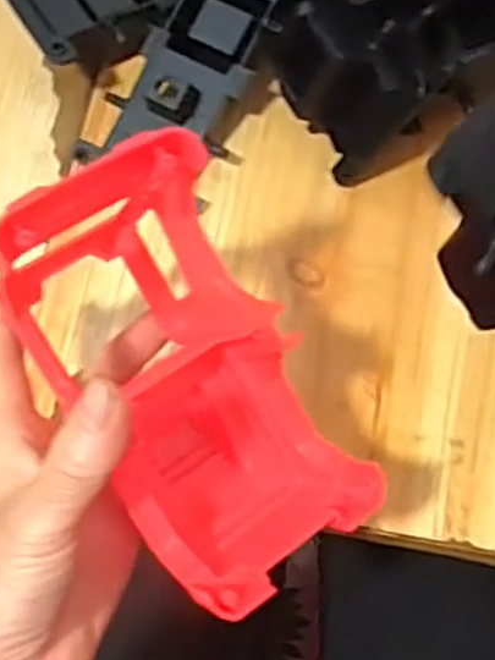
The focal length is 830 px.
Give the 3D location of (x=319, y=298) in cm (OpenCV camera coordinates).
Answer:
(3.6, -1.5, 41.9)

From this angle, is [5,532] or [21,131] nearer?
[5,532]

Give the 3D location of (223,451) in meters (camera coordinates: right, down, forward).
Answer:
(-0.010, 0.051, 0.346)

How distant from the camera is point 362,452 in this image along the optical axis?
388 millimetres

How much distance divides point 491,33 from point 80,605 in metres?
0.333

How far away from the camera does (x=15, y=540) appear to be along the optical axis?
0.851ft

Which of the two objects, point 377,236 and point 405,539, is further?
point 377,236

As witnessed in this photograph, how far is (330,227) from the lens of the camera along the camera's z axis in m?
0.436

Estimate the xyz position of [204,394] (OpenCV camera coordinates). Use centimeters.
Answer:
(-1.8, 2.6, 33.9)

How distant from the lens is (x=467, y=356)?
411mm

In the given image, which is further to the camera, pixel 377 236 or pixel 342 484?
pixel 377 236

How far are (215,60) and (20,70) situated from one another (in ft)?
0.381

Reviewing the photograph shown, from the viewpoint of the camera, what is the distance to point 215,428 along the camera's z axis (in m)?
0.344

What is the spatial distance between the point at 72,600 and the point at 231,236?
211 millimetres

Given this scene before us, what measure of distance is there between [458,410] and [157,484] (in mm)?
155

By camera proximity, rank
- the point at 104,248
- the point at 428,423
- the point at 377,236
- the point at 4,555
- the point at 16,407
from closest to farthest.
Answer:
the point at 4,555 → the point at 16,407 → the point at 104,248 → the point at 428,423 → the point at 377,236

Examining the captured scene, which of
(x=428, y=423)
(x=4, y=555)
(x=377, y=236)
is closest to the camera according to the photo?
(x=4, y=555)

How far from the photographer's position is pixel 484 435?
394mm

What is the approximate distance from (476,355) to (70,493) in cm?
23.2

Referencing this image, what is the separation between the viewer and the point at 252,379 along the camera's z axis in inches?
12.90

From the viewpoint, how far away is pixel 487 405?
15.80 inches

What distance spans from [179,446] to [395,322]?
0.440 ft

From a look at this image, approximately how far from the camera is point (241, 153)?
453 millimetres
